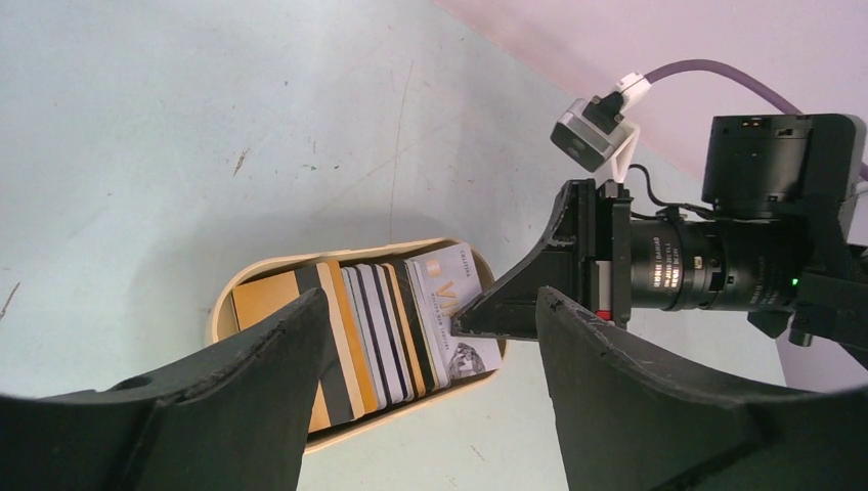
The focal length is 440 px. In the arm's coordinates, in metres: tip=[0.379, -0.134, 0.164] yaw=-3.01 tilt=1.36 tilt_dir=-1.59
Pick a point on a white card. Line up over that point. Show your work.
White card: at (461, 301)
Spot straight below the gripper: (290, 364)
Error right in the image: about 0.094 m
Error up in the image: about 0.044 m
Image right, in the arm's axes = (cos(yaw), sin(yaw)) = (cos(-3.01), sin(-3.01)) = (-0.991, -0.131)
Image up, in the arm's axes = (-sin(yaw), cos(yaw)) = (0.131, -0.991)
Move = error right * image right + error up * image up = 0.094 * (-0.991, -0.131) + 0.044 * (0.131, -0.991) = (-0.087, -0.056) m
Goal = tip + move = (0.379, -0.134) + (-0.087, -0.056) = (0.292, -0.190) m
Distance to move = sqrt((-0.087)^2 + (-0.056)^2) = 0.103 m
Lined up before moving (within 0.02 m)? 0.103 >= 0.02, so no
